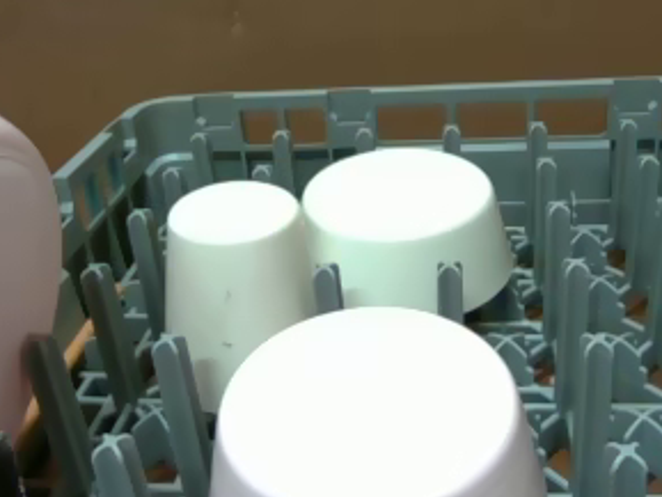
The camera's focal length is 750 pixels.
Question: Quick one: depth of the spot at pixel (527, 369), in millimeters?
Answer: ~354 mm.

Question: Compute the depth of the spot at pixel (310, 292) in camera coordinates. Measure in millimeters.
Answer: ~328 mm.

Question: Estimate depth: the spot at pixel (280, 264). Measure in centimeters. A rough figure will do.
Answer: ~31 cm.

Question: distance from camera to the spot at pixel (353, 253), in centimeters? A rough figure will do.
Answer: ~35 cm.

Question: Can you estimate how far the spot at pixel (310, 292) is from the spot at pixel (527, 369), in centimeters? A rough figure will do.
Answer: ~11 cm.

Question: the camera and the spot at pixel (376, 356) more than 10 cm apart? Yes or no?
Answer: Yes.

